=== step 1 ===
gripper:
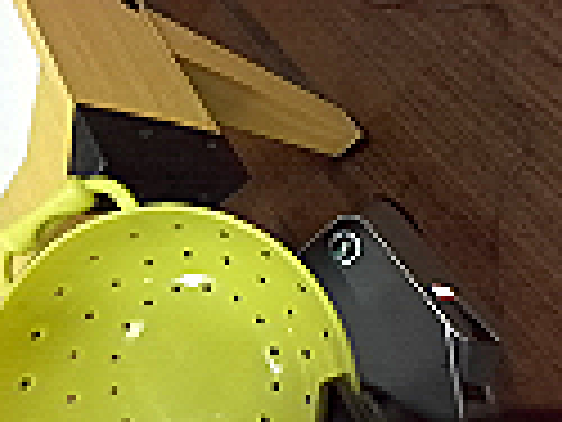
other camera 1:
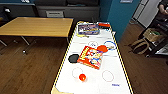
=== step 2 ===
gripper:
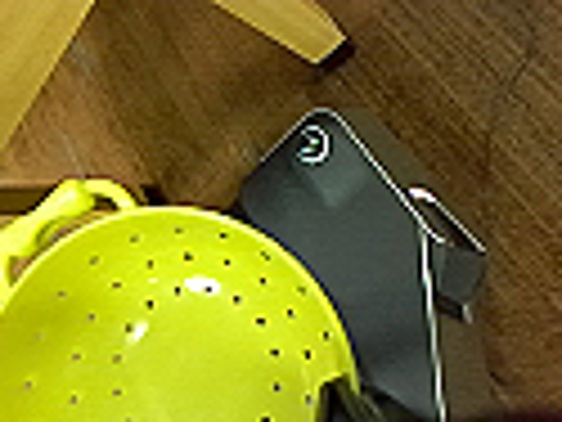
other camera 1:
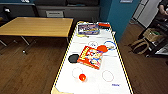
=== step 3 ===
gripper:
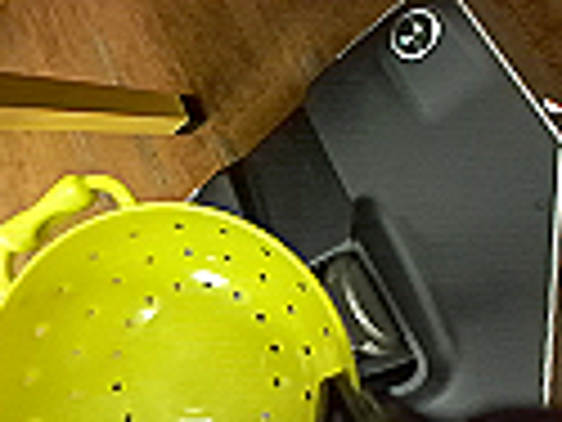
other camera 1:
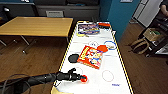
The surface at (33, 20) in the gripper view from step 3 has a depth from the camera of 1.579 meters.
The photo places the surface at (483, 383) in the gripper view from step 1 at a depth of 0.647 meters.
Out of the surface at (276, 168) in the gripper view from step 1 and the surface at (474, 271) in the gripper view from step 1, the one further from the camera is the surface at (276, 168) in the gripper view from step 1.
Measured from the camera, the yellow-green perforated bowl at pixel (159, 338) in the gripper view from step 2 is 0.150 meters away.
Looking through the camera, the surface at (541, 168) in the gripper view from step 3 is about 0.392 meters away.
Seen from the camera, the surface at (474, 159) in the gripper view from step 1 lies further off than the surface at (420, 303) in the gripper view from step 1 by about 0.219 meters.
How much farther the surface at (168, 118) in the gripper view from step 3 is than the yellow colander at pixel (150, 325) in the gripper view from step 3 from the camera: 0.838 meters.
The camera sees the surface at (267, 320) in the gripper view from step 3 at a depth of 0.146 meters.
